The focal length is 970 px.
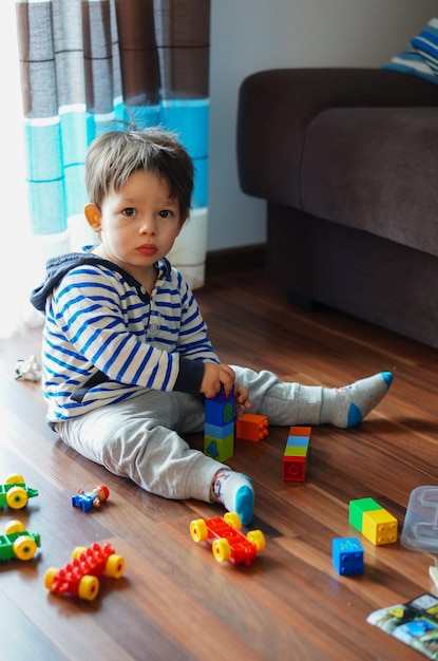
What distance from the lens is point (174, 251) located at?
2.35 meters

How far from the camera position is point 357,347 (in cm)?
208

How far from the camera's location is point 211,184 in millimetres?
2561

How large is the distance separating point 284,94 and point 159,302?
766mm

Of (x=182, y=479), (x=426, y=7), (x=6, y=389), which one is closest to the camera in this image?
(x=182, y=479)

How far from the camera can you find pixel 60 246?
2135 mm

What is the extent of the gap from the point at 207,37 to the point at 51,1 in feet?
1.32

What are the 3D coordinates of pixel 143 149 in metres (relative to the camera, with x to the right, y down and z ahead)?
(-0.12, -0.28, 1.51)

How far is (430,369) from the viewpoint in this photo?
197 cm

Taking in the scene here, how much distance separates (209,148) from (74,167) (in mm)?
495

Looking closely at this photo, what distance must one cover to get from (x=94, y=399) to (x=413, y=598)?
60 centimetres

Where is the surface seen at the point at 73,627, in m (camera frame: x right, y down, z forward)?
(-0.16, 0.34, 1.10)

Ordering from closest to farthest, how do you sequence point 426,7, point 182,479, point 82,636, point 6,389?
point 82,636, point 182,479, point 6,389, point 426,7

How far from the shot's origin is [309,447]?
1593 mm

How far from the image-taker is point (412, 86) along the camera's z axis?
2.33 meters

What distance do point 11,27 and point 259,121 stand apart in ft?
1.89

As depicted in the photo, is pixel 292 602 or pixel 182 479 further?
pixel 182 479

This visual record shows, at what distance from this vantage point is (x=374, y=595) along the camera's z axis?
118 cm

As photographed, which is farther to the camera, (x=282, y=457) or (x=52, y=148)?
(x=52, y=148)

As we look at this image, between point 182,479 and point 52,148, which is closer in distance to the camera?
point 182,479

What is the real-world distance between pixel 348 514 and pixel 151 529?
0.92 feet

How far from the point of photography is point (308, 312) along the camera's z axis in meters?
2.30

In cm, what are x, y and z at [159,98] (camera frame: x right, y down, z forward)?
(-13, -53, 222)
